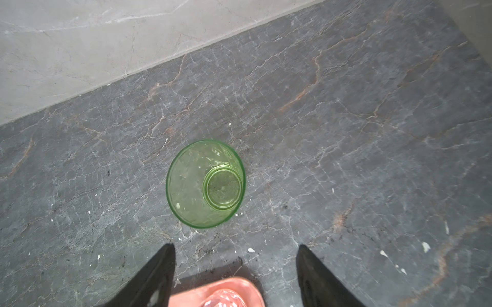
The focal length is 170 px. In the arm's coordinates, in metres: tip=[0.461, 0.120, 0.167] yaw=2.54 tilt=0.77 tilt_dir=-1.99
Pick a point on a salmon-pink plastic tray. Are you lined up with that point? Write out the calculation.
Salmon-pink plastic tray: pixel (192, 297)
Spot straight below the gripper: (252, 225)
Gap right in the image ≈ -0.082 m
Gap up in the image ≈ -0.085 m
Image right, in the arm's axes = (cos(yaw), sin(yaw)) = (cos(2.54), sin(2.54)) = (-0.824, 0.566)
Image up, in the arm's axes = (-sin(yaw), cos(yaw)) = (-0.566, -0.824)
Move = gap right · image right + gap up · image up = -0.082 · (-0.824, 0.566) + (-0.085) · (-0.566, -0.824) = (0.116, 0.024) m
Goal = tip + move = (0.461, 0.120) + (0.116, 0.024) = (0.577, 0.144) m
Distance to move = √(0.116² + 0.024²) = 0.118 m
Lined up (within 0.02 m)? 0.118 ≥ 0.02, so no
